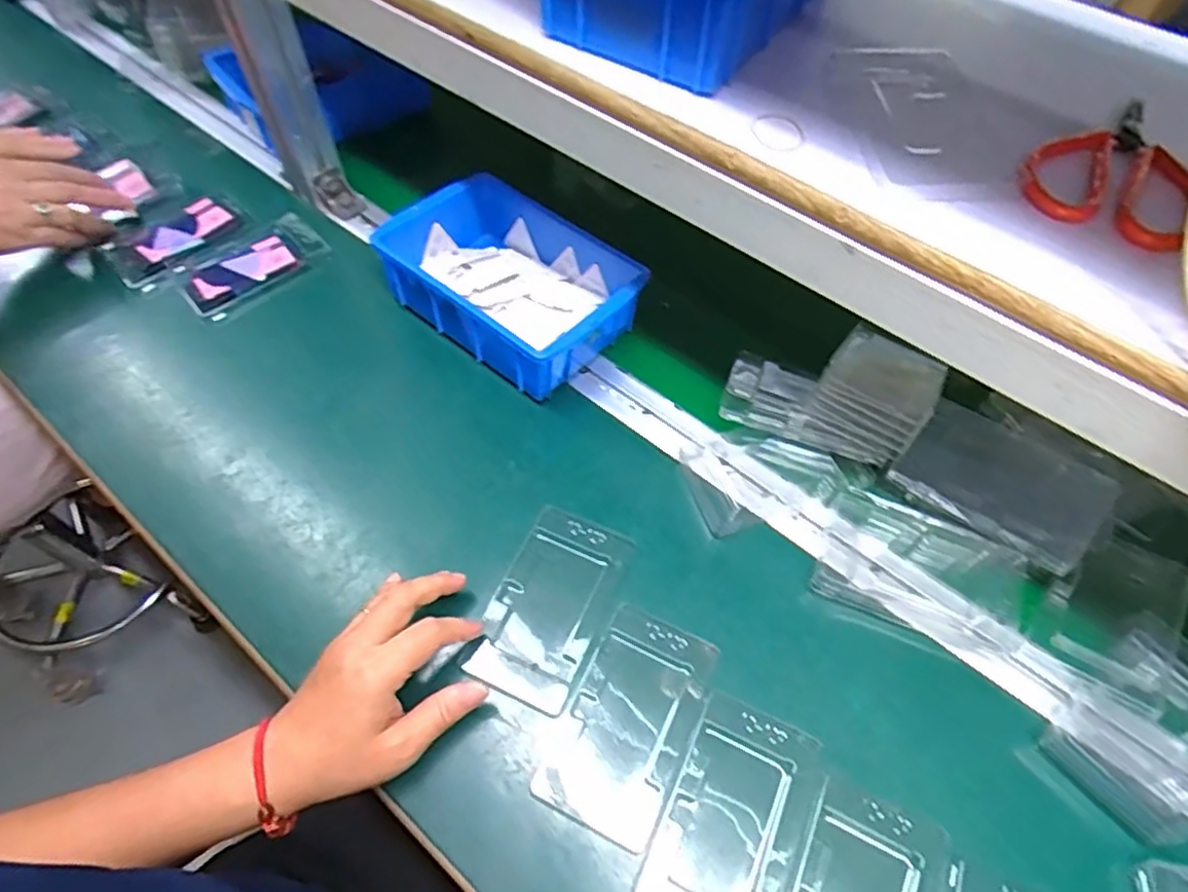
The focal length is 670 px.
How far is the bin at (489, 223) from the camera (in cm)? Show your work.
Opposite edges: (410, 205), (607, 346)
Physical span ≈ 20.8 cm
Span in the image = √((607 - 410)² + (346 - 205)²) = 242 px
Distance from the camera = focal length · physical span / span in the image = 670 · 20.8 / 242 = 57.6 cm
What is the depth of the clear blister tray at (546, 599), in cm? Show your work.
Opposite edges: (590, 521), (506, 695)
Physical span ≈ 13.0 cm
Span in the image = √((590 - 506)² + (695 - 521)²) = 193 px
Distance from the camera = focal length · physical span / span in the image = 670 · 13.0 / 193 = 45.1 cm
